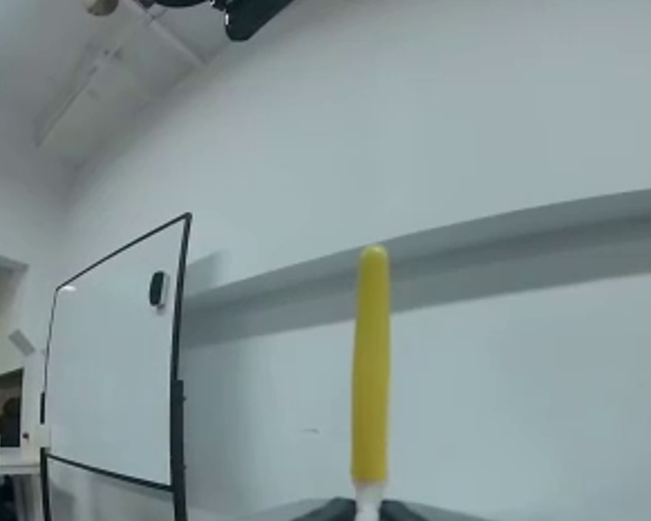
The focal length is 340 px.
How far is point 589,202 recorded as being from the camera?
71.6 centimetres

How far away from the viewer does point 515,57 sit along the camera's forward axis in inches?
38.29

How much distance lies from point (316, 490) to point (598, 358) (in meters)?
0.910

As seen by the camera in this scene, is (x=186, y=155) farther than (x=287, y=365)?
Yes

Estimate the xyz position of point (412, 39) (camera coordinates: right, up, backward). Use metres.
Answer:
(0.312, 0.878, -1.230)

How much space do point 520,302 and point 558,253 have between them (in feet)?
0.603

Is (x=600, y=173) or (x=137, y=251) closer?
(x=600, y=173)

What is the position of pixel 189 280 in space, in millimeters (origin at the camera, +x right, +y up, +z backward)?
(-545, -68, -1331)

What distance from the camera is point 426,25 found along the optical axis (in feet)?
4.037

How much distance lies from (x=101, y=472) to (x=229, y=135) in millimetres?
1519

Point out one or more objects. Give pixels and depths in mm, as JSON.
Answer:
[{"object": "whiteboard", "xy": [115, 381], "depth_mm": 1140}]

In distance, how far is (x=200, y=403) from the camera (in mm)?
1277

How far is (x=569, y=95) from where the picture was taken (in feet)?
2.724

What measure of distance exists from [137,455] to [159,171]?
145.1 cm

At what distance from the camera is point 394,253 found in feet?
3.292

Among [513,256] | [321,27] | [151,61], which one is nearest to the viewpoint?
[513,256]

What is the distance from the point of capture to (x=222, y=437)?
115.9 cm

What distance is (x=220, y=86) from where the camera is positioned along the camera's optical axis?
1847 mm
